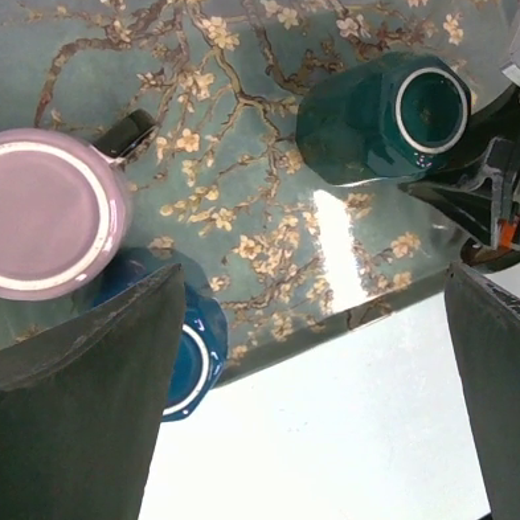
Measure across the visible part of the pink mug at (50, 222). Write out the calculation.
Physical size ≈ 8.0 cm
Opposite edges: (36, 129), (61, 295)
Size in pixels = √((61 − 36)² + (295 − 129)²) = 168 px
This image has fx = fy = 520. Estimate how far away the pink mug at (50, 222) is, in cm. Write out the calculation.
Depth = focal length × physical size / size in pixels = 520 × 8.0 / 168 = 24.8 cm
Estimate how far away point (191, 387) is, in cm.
24.6
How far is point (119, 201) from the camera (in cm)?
25.9
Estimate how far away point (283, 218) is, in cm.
37.5
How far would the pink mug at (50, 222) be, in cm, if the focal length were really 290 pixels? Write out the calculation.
Depth = focal length × physical size / size in pixels = 290 × 8.0 / 168 = 13.8 cm
